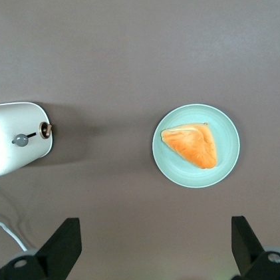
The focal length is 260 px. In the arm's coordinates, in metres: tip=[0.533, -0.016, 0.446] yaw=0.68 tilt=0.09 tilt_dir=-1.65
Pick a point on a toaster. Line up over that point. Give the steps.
Toaster: at (5, 141)
Spot straight below the gripper: (182, 113)
Gap right in the picture ≈ -0.319 m
Gap up in the picture ≈ -0.025 m
Picture right, in the arm's axes = (cos(yaw), sin(yaw)) = (cos(0.68), sin(0.68)) = (0.778, 0.629)
Picture up, in the arm's axes = (-sin(yaw), cos(yaw)) = (-0.629, 0.778)
Move = gap right × picture right + gap up × picture up = -0.319 × (0.778, 0.629) + (-0.025) × (-0.629, 0.778) = (-0.232, -0.220) m
Target = tip + move = (0.533, -0.016) + (-0.232, -0.220) = (0.301, -0.236) m
Length of the move = √((-0.232)² + (-0.220)²) = 0.320 m
Lined up before the move (within 0.02 m)? 0.320 ≥ 0.02, so no
